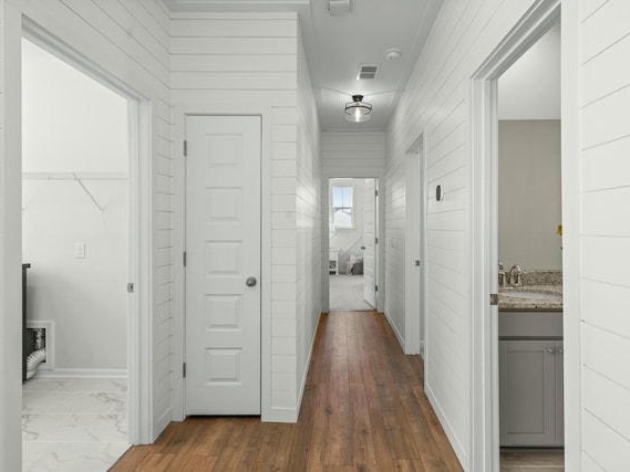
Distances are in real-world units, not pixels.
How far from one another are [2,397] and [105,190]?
2333 mm

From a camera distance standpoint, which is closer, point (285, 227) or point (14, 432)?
point (14, 432)

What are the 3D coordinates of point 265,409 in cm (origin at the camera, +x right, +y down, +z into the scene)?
(-33, 115, 275)

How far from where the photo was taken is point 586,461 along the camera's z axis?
3.82 feet

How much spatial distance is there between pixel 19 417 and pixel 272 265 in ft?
5.13

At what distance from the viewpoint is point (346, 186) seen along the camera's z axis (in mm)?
11114

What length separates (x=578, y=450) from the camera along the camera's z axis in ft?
3.92

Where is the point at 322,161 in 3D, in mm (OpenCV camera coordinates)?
(119, -1117, 6229)

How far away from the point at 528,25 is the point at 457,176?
0.93m

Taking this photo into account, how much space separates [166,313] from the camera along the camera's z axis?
271cm

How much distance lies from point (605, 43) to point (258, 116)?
207 centimetres

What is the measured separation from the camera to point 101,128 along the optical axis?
3.49 meters

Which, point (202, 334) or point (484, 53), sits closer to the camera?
point (484, 53)

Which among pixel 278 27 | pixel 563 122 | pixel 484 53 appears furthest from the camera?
pixel 278 27

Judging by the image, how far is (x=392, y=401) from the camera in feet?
10.0

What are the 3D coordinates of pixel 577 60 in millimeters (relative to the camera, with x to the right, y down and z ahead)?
(747, -501, 1167)

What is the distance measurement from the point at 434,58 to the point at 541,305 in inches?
73.2

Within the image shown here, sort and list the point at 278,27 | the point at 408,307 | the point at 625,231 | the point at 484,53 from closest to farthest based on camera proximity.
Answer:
the point at 625,231 → the point at 484,53 → the point at 278,27 → the point at 408,307

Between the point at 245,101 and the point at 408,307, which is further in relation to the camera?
the point at 408,307

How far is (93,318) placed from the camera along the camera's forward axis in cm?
347

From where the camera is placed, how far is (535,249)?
3069 millimetres

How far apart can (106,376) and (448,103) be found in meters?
3.37

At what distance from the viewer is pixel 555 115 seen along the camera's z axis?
300 centimetres
